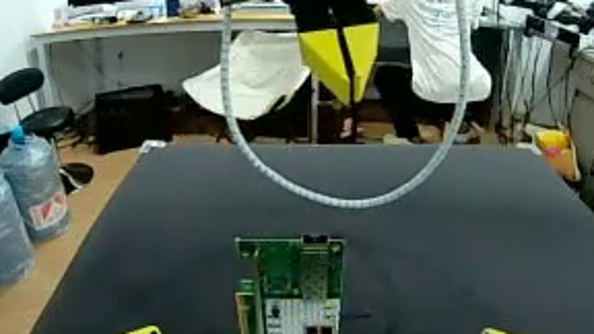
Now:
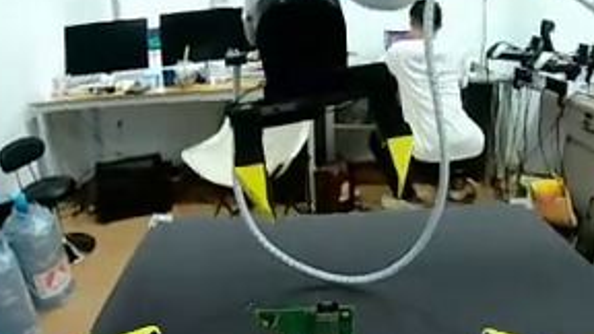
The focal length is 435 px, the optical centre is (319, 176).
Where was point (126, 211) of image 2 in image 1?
[126, 141]
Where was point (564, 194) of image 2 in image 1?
[569, 147]
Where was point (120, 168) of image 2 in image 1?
[121, 98]
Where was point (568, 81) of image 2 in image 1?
[580, 34]
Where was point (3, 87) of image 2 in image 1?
[2, 21]
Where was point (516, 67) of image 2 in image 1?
[528, 14]
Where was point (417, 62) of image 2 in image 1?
[428, 1]
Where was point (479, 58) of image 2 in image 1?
[491, 3]
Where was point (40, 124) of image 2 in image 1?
[40, 55]
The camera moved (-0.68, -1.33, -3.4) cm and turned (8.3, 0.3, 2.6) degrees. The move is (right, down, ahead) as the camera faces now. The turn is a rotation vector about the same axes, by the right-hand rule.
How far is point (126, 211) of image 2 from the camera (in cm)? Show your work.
Match in image 1: (126, 141)
Lens distortion: too large to triangulate
Depth ≈ 252.2 cm
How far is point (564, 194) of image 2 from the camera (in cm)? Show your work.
Match in image 1: (569, 147)
Lens distortion: too large to triangulate
Depth ≈ 167.1 cm
